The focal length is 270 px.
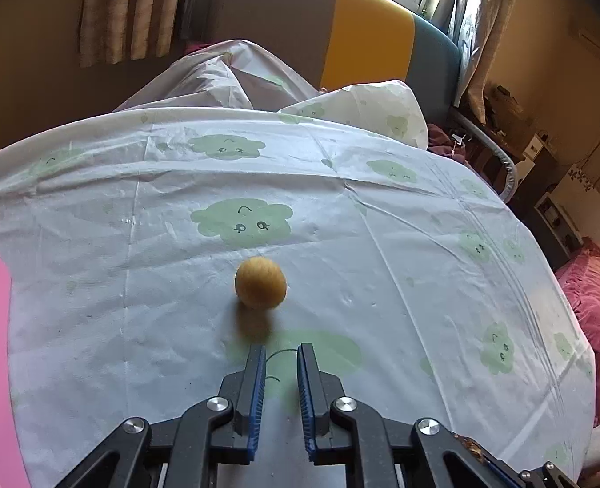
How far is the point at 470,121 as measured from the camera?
1.048 meters

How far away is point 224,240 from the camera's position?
0.161m

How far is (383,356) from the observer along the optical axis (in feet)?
0.461

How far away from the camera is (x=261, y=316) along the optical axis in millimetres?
137

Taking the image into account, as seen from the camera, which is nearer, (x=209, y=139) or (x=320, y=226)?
(x=320, y=226)

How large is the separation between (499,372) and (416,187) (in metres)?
0.209

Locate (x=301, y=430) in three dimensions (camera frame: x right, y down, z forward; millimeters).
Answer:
(2, 84, 103)

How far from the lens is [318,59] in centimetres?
75.5

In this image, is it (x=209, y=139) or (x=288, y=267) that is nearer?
(x=288, y=267)

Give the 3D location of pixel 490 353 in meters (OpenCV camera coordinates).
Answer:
(0.154, 0.080, 0.165)

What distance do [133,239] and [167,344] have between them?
7.0 centimetres

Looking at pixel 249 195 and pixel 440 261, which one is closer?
pixel 249 195

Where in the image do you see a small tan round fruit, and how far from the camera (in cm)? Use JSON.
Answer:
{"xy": [261, 282], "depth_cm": 12.3}

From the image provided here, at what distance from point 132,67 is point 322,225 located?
88.3 centimetres

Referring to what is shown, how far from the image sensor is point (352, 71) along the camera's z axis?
0.822 meters

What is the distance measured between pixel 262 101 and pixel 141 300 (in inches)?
21.68

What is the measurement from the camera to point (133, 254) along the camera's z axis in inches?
5.37

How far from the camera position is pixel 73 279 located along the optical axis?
0.113 metres
